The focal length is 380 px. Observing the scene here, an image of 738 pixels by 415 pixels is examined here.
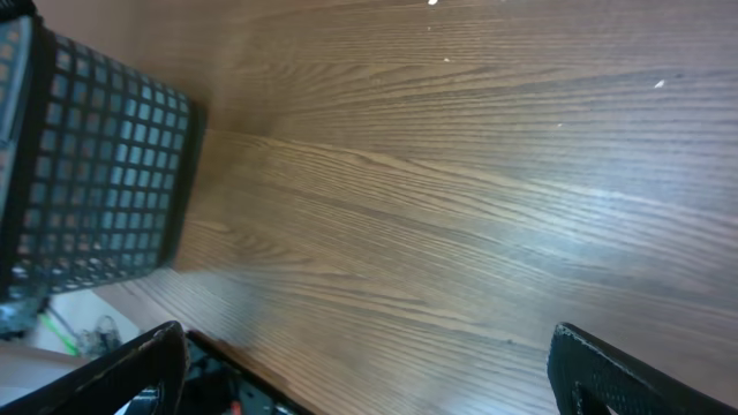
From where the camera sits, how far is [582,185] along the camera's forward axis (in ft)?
1.21

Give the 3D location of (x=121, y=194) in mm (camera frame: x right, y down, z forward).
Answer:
(-389, -18, 592)

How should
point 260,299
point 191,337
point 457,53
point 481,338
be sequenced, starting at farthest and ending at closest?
point 191,337
point 260,299
point 457,53
point 481,338

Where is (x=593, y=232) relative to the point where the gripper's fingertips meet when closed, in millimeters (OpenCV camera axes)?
(220, -9, 264)

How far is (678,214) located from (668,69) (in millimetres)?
134

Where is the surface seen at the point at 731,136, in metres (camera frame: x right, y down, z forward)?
(0.309, -0.058, 0.313)

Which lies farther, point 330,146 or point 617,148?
point 330,146

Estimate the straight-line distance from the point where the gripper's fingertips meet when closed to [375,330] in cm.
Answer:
39.9

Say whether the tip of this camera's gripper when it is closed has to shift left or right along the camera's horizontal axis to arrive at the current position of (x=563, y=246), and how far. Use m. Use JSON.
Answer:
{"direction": "right", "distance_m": 0.198}

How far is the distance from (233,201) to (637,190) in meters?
0.56

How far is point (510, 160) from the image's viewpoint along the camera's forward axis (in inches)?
16.00

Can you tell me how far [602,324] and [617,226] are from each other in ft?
0.31

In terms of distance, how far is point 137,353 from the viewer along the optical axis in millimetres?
76

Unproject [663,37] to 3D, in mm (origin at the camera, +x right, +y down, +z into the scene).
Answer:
(277, -156, 344)

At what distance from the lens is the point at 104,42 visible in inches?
38.47

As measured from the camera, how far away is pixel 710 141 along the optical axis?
0.32 metres

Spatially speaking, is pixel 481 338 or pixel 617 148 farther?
pixel 481 338

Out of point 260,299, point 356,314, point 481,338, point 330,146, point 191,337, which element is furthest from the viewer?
point 191,337

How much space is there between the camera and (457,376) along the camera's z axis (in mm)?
415

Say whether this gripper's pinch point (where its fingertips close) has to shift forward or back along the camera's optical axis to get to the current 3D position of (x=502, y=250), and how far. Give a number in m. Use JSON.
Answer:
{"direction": "forward", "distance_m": 0.307}

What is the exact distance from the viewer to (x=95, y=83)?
1.698 ft

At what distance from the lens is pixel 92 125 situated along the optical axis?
529mm

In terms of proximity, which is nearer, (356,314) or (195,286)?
(356,314)

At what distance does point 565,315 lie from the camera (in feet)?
1.20

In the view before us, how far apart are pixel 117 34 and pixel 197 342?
0.81 m

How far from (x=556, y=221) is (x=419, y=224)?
5.94 inches

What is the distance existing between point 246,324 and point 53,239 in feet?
0.98
